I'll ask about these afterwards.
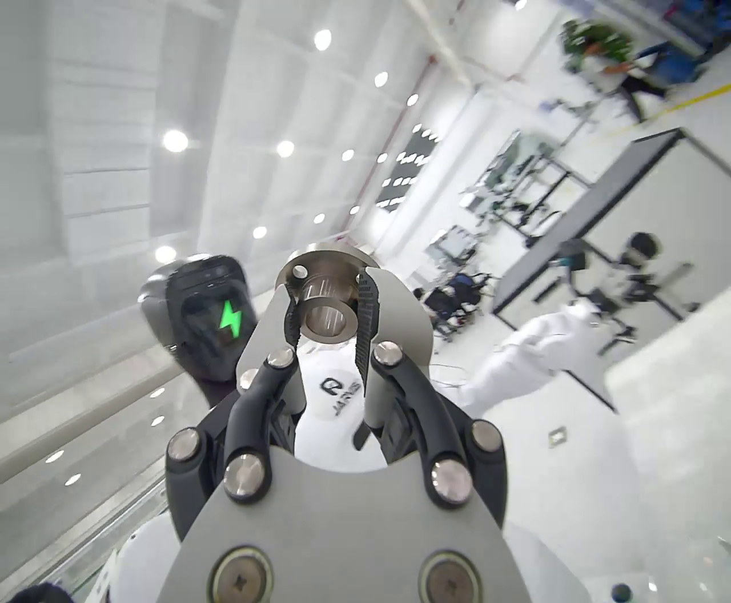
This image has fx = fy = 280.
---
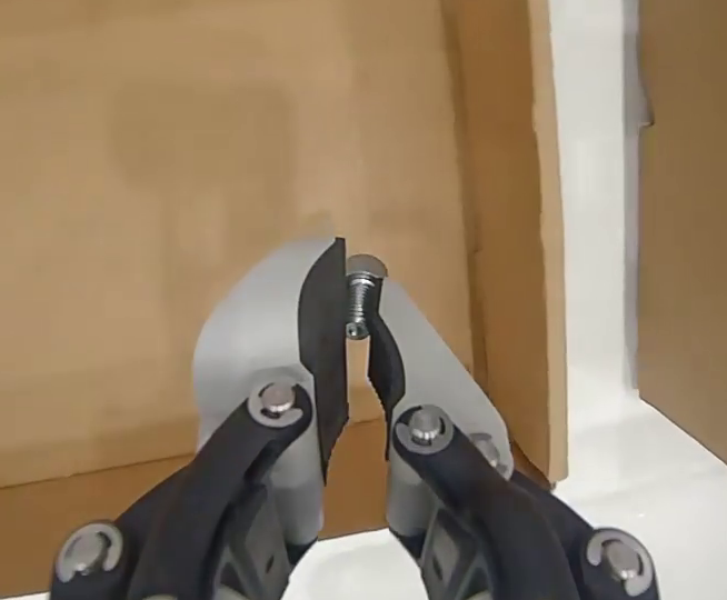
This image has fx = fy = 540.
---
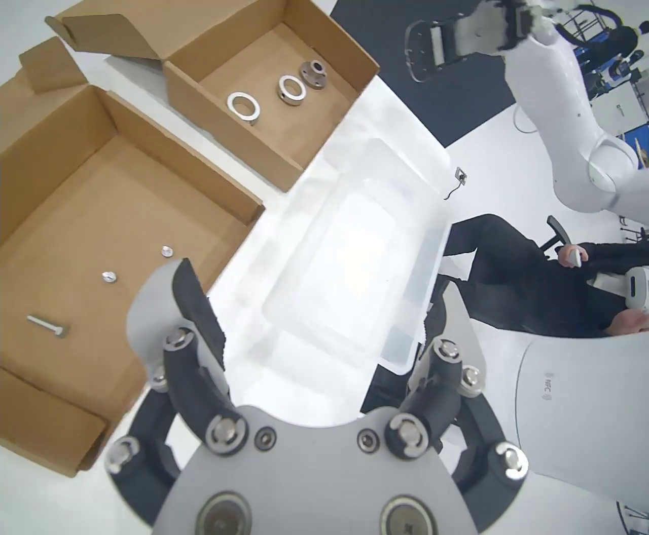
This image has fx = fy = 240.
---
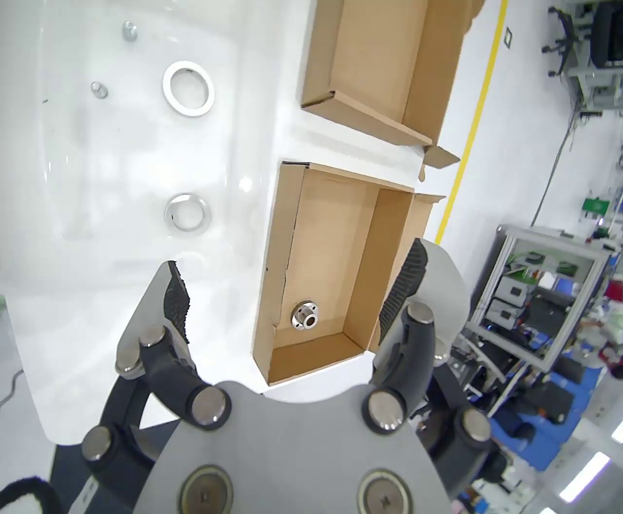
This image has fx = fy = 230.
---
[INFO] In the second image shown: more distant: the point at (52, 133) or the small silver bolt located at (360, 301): The point at (52, 133)
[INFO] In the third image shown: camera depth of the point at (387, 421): 6cm
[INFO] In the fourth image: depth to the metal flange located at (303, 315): 41cm
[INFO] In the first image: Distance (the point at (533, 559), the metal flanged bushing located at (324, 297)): 52cm
